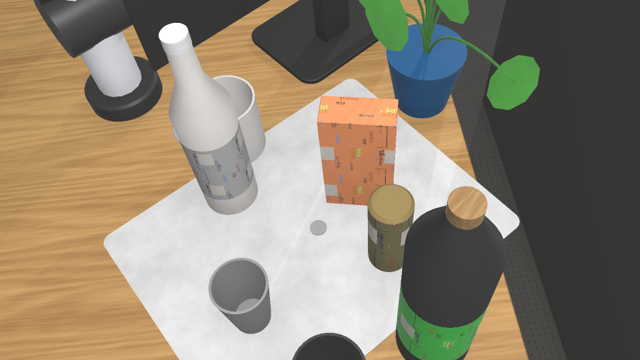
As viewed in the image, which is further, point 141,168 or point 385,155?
point 141,168

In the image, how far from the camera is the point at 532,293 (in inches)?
63.87

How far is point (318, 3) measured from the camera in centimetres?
93.3

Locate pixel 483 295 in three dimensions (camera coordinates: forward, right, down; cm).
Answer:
(50.6, 14.0, 9.9)

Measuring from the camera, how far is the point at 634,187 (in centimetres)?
108.7

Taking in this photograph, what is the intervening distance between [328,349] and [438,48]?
1.462 feet

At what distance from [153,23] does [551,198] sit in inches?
43.83

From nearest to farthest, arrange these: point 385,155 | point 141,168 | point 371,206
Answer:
1. point 371,206
2. point 385,155
3. point 141,168

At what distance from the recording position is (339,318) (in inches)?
28.81

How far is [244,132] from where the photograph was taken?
0.815 meters

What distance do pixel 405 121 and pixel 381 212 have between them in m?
0.275

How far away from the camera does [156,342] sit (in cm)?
73.4

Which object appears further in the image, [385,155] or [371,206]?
[385,155]

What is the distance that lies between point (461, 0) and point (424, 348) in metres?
0.417

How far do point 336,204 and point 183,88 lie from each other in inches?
11.12

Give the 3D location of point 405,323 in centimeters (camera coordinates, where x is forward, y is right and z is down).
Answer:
(61.5, 8.9, 14.9)

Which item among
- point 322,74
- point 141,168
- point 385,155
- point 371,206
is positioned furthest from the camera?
point 322,74

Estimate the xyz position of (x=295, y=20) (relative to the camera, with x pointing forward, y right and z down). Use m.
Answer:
(1.026, -0.043, -0.277)

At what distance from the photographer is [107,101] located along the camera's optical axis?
3.011 feet

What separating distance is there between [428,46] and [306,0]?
316mm

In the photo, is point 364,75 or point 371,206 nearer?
point 371,206

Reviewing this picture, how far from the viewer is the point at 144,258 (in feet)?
2.619

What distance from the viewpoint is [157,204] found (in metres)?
0.844
